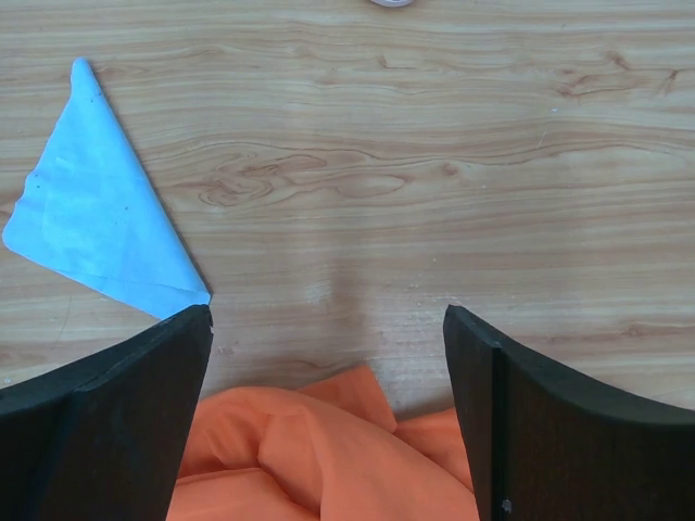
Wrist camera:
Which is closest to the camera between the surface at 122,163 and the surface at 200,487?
the surface at 200,487
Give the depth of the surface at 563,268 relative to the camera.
approximately 30.4 centimeters
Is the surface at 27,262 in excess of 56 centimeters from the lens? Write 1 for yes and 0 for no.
0
